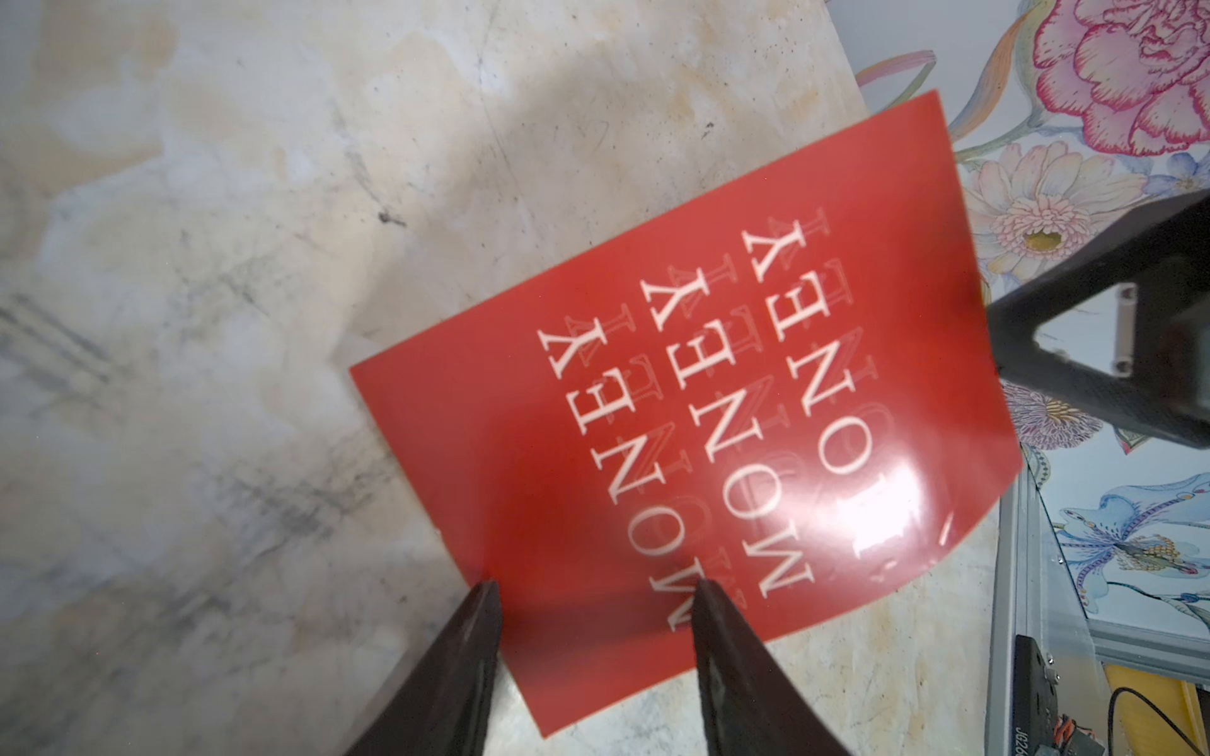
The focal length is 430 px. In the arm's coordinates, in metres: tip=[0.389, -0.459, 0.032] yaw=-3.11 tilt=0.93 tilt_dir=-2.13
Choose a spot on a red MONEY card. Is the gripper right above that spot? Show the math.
Red MONEY card: pixel (687, 419)
Where the gripper would land: (591, 605)
Offset right in the image ≈ 0.009 m
Offset up in the image ≈ 0.039 m
Image right, in the arm's axes = (cos(yaw), sin(yaw)) = (cos(-3.11), sin(-3.11)) = (-1.000, -0.032)
Image up, in the arm's axes = (-sin(yaw), cos(yaw)) = (0.032, -1.000)
Move = offset right × image right + offset up × image up = 0.009 × (-1.000, -0.032) + 0.039 × (0.032, -1.000) = (-0.008, -0.039) m
Target = tip + move = (0.389, -0.459) + (-0.008, -0.039) = (0.381, -0.498) m
Distance to move = √((-0.008)² + (-0.039)²) = 0.040 m
Lined up (within 0.02 m)? 0.040 ≥ 0.02, so no
